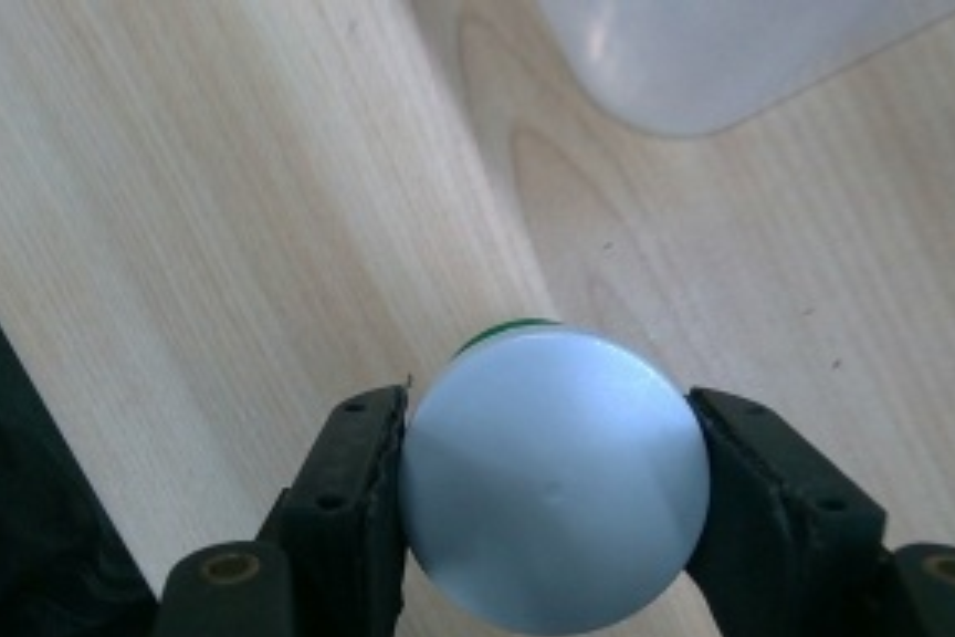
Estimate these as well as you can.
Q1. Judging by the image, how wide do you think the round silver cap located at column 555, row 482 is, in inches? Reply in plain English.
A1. The round silver cap located at column 555, row 482 is approximately 1.5 in in width.

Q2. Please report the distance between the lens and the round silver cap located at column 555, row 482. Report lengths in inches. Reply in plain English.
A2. The distance from the camera to the round silver cap located at column 555, row 482 is 3.3 in.

